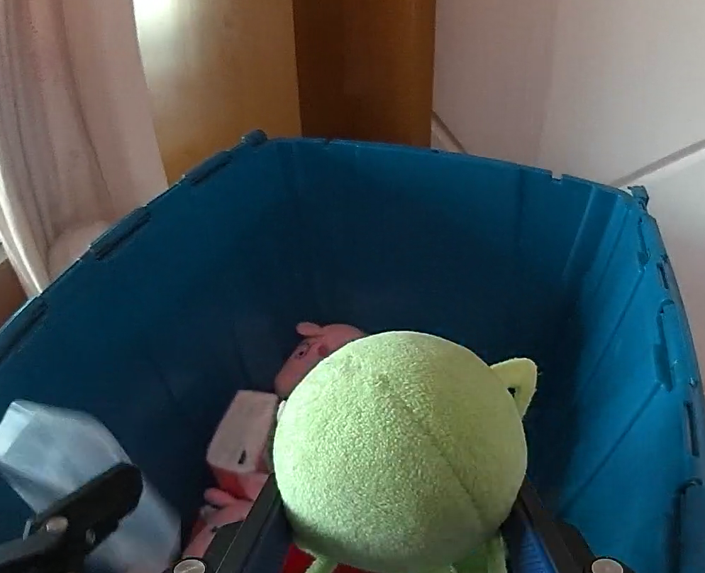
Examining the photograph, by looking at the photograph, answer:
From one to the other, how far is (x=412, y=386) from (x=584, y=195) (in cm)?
35.2

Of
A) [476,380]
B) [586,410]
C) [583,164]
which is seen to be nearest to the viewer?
[476,380]

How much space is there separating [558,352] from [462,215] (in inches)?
7.20

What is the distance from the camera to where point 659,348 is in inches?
7.29

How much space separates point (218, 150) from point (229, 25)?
0.18 metres

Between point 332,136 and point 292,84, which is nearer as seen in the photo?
point 292,84

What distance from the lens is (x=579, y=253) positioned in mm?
387

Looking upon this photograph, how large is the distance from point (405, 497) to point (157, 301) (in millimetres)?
319

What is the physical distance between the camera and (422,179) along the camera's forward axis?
1.378ft

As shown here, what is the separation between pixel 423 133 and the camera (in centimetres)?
50.2

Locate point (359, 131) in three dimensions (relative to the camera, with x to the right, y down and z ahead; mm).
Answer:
(4, -183, 493)

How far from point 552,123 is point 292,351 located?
1.416 ft

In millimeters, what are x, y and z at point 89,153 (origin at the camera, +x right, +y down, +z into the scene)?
(-737, -402, 1030)

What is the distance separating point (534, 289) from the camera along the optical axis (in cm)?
42.9

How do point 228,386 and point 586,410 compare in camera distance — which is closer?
point 586,410

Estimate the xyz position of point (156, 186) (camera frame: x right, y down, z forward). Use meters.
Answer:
(-0.493, -0.267, 1.009)

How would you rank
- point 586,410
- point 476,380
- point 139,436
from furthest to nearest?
point 139,436 > point 586,410 > point 476,380

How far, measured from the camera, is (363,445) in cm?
8.8

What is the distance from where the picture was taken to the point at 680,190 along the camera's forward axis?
1.356 ft

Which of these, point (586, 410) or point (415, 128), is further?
point (415, 128)

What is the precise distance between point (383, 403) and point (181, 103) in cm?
61.2

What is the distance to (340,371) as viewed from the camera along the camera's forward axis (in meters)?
0.10

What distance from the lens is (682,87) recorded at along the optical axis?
1.156 ft
